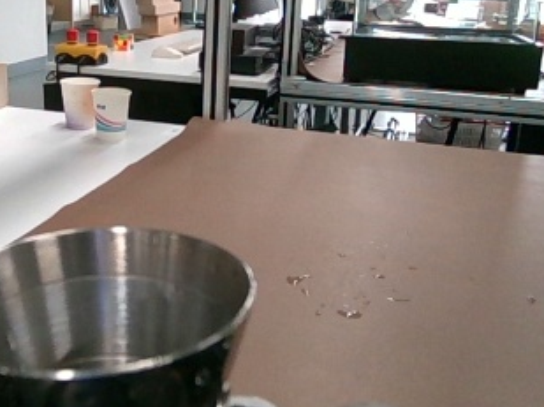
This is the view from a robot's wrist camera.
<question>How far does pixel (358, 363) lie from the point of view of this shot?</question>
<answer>55.1 cm</answer>
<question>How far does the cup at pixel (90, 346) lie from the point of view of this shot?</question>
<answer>14.0 cm</answer>
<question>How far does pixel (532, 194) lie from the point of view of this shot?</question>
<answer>99.0 cm</answer>
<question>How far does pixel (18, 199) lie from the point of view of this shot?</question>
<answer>85.4 cm</answer>
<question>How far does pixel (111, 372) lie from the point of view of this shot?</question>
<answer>9.2 cm</answer>
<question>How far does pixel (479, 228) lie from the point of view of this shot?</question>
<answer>85.4 cm</answer>
